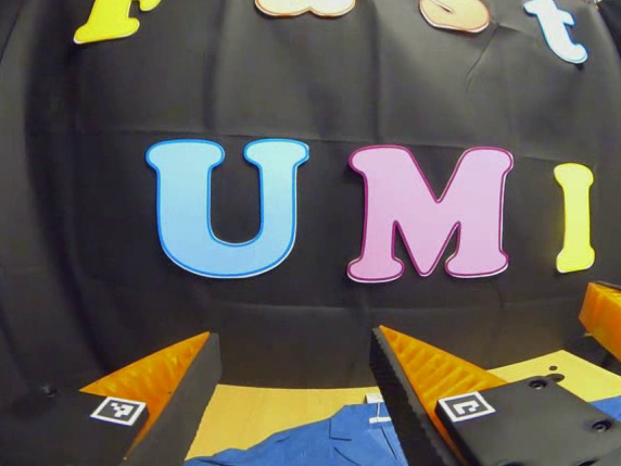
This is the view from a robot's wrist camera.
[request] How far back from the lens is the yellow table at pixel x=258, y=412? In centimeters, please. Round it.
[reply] 62 cm
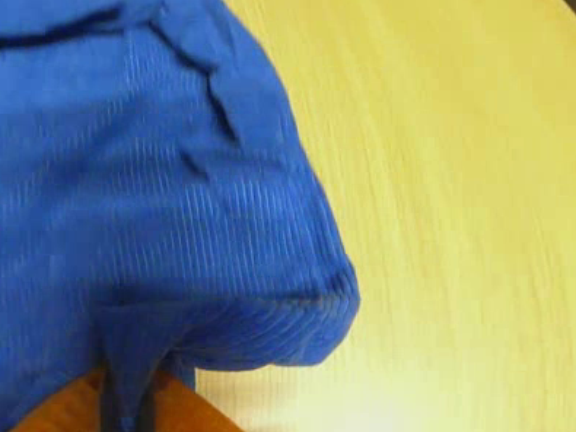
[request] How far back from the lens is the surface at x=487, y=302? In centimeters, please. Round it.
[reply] 23 cm
